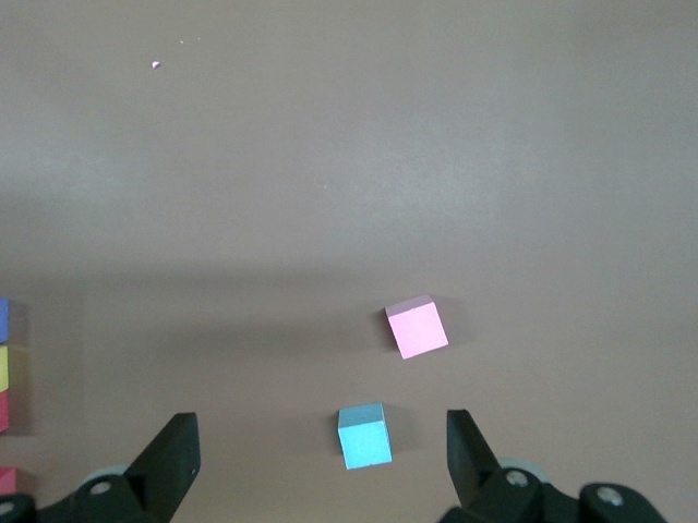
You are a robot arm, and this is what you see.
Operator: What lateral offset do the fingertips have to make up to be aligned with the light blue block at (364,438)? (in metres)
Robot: Right 0.031 metres
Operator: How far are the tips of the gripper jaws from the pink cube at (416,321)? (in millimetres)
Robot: Approx. 376 millimetres
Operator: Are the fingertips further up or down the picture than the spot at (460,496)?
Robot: Up
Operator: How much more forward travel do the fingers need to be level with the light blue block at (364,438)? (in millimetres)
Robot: Approx. 362 millimetres
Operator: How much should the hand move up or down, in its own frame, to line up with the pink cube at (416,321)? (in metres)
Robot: Down 0.056 metres
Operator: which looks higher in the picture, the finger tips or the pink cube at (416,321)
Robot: The pink cube at (416,321)
